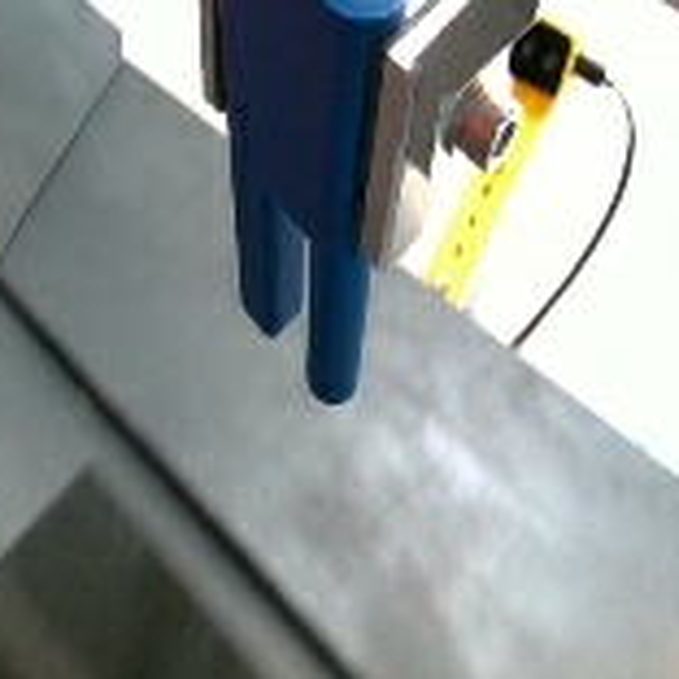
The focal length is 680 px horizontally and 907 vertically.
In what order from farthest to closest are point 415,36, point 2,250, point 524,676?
point 2,250
point 524,676
point 415,36

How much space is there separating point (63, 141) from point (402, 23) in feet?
1.41

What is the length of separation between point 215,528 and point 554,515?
175 mm

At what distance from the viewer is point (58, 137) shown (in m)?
0.47

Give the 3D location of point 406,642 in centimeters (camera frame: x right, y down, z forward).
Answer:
(3.0, 10.2, 32.0)

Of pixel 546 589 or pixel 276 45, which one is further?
pixel 546 589

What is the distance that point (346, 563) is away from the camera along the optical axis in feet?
1.10

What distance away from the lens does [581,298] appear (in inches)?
25.95

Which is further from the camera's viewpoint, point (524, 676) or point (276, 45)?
point (524, 676)

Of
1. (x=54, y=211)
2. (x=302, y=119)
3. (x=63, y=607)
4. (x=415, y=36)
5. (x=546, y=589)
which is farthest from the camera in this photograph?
(x=54, y=211)

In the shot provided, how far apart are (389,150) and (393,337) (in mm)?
313

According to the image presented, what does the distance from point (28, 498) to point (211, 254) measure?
0.21 meters

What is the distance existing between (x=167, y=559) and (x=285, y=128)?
11.6 cm

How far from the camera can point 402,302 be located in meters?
0.44

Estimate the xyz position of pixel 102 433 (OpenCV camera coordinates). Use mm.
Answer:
(-127, 37, 356)

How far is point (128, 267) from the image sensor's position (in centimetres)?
42.3

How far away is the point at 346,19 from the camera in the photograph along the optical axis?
106 millimetres

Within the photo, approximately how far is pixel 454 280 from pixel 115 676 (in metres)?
0.37

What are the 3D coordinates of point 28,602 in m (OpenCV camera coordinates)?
(-0.090, 0.057, 0.193)

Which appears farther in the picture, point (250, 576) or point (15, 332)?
point (15, 332)

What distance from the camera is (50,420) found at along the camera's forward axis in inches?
12.70

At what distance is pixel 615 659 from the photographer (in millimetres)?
331

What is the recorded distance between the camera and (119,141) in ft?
1.62
